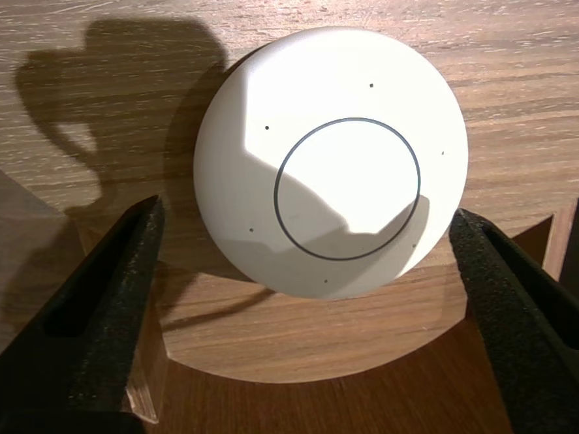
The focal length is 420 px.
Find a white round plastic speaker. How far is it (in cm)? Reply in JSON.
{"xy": [331, 156], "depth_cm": 12.4}
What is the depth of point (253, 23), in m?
0.150
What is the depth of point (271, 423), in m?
0.294
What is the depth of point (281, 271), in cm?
13.9
